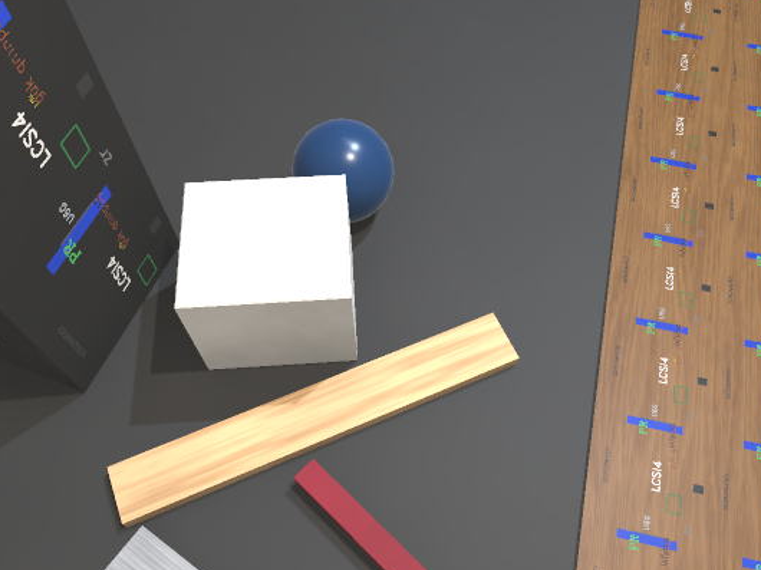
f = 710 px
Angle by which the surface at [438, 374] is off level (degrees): 0
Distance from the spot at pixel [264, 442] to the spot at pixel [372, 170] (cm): 15.1
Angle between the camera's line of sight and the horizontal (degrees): 60
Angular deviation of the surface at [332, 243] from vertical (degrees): 90
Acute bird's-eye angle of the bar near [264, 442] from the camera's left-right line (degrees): 23
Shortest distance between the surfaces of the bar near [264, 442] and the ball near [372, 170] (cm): 7.8
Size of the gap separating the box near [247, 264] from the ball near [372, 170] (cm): 0.6
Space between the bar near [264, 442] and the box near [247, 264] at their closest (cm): 0.6
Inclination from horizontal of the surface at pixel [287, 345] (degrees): 90
